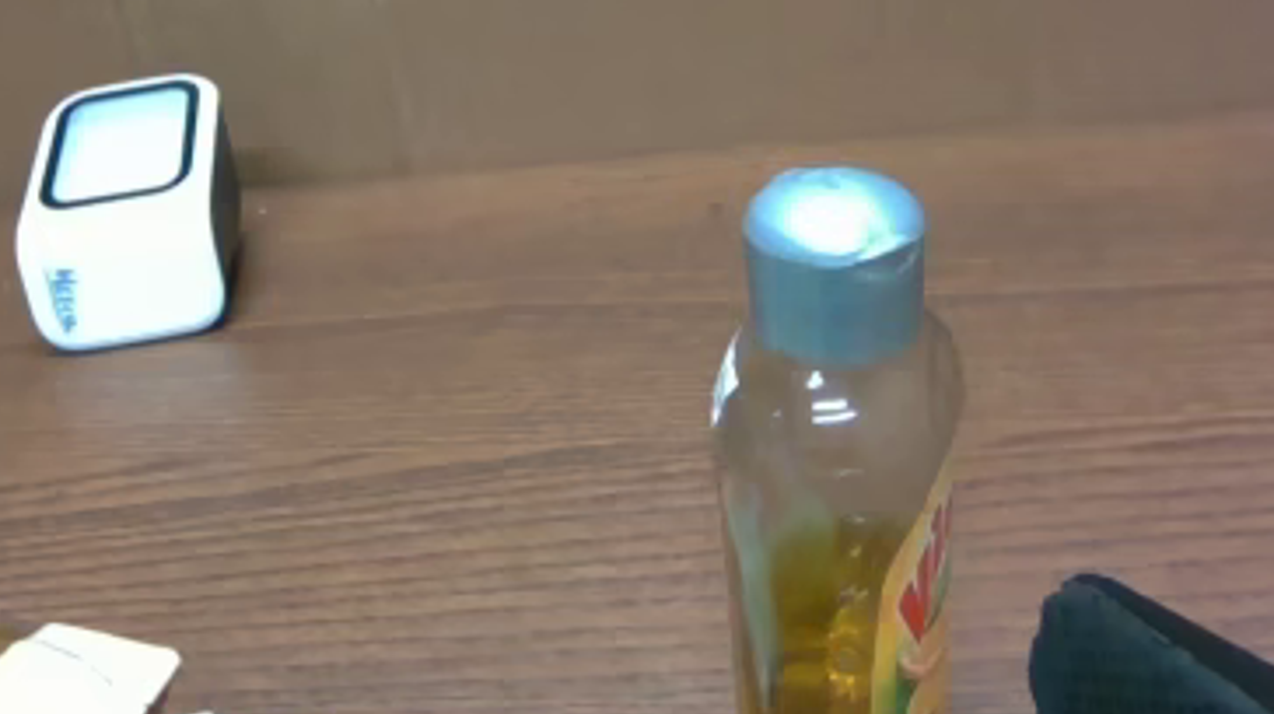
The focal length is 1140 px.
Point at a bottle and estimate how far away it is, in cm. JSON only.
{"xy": [841, 376], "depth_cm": 19.6}
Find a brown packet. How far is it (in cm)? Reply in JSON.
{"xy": [26, 694], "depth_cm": 31.2}
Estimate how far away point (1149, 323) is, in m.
0.421
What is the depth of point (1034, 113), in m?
0.583
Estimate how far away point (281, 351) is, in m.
0.499
